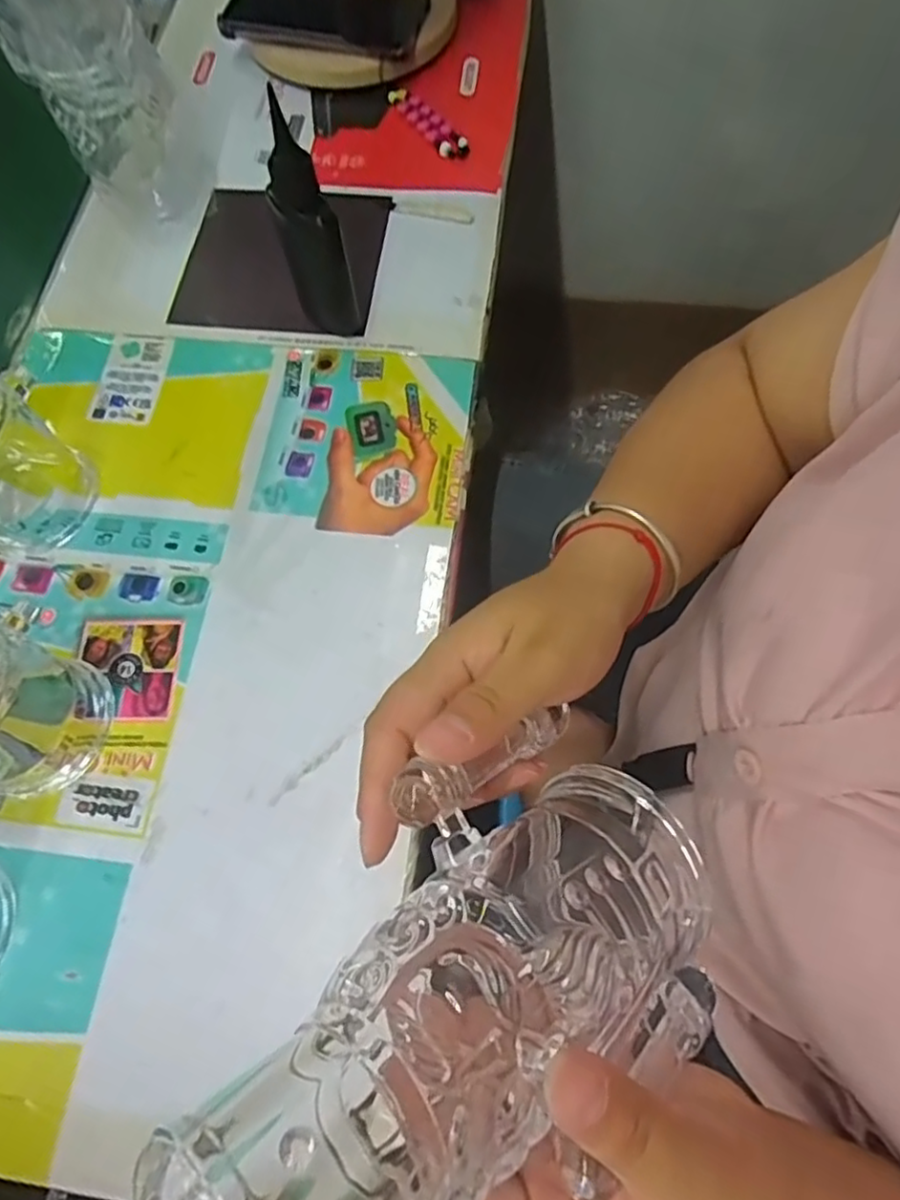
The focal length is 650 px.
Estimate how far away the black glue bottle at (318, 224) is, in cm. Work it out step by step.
Edges: (268, 81), (348, 336)
Real size ≈ 16.7 cm
Apparent size = √((348 - 268)² + (336 - 81)²) = 267 px
Depth = focal length · real size / apparent size = 650 · 16.7 / 267 = 40.7 cm
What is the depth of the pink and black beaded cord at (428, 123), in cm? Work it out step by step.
Edges: (390, 90), (465, 158)
Real size ≈ 8.3 cm
Apparent size = √((465 - 390)² + (158 - 90)²) = 101 px
Depth = focal length · real size / apparent size = 650 · 8.3 / 101 = 53.4 cm
